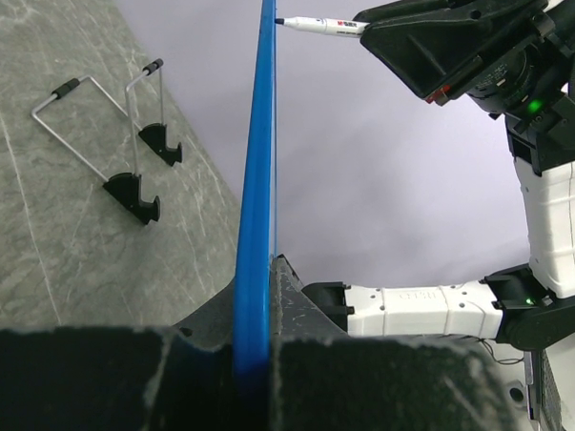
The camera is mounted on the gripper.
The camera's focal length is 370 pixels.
- Is pixel (390, 154) in excess of 0.5 metres from the lens? Answer yes or no.
- yes
- nearer the camera? pixel (30, 379) or pixel (534, 239)
- pixel (30, 379)
- I need to know which of pixel (296, 174) and pixel (193, 234) is farther from the camera.
- pixel (296, 174)
- Range to pixel (32, 197)? [m] Roughly is fine.
- 0.34 metres
- Any idea how far pixel (296, 174) is from pixel (390, 154)? [m] Roughly is fine.
- 0.19 metres
- What's the distance between pixel (534, 239) and pixel (32, 197)? [m] Roughly is fine.
- 0.54 metres
- What's the camera depth reading for pixel (498, 105)? [m] Roughly is fine.
- 0.36 metres
